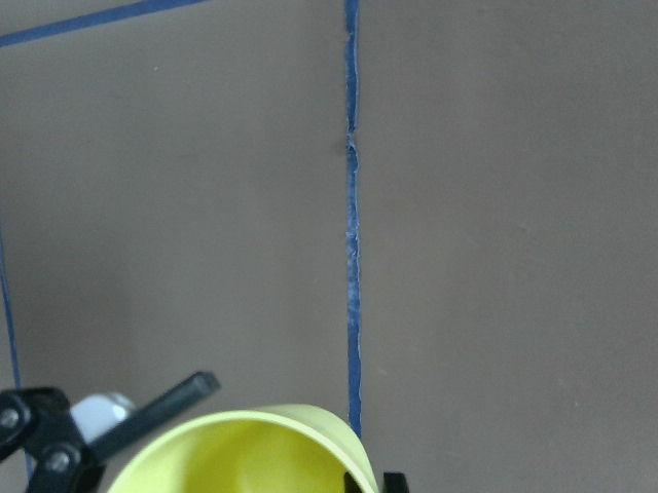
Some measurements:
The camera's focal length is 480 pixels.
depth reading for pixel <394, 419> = 13 in.
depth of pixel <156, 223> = 16 in.
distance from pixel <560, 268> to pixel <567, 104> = 4 in.
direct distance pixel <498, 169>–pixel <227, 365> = 10 in.
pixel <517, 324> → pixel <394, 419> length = 4 in.
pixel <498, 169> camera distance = 11 in.
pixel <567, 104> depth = 10 in.
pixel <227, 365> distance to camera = 15 in.
